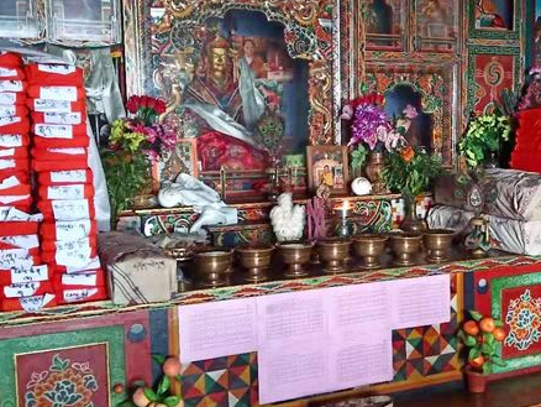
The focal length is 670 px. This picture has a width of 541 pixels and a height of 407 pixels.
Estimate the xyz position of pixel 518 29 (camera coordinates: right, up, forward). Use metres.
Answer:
(2.29, 1.61, 6.03)

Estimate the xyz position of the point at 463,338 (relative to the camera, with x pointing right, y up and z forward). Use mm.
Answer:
(1300, -906, 4447)

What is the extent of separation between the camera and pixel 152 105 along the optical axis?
16.1 feet

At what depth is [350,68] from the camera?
218 inches

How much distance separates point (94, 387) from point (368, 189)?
2636mm

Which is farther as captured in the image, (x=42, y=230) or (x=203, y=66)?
(x=203, y=66)

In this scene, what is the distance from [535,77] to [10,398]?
16.3 feet

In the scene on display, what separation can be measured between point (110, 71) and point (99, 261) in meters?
1.87

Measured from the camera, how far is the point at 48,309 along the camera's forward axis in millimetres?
3458

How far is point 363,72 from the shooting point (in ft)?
18.3

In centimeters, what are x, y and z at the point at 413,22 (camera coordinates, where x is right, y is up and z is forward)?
(123, 156, 570)

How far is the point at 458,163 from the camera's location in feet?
19.6

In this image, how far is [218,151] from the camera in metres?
5.39

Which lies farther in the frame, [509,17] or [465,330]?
[509,17]

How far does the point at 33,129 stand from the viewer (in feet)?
11.0

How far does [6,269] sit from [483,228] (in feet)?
9.93

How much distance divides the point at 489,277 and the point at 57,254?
2.77 meters

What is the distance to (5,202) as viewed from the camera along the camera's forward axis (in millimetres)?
3321

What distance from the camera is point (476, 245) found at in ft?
15.0

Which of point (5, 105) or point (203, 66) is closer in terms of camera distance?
point (5, 105)

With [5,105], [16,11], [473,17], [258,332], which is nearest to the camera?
[5,105]

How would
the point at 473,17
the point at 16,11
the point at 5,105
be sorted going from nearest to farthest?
1. the point at 5,105
2. the point at 16,11
3. the point at 473,17

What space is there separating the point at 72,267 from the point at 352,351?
1.75 m
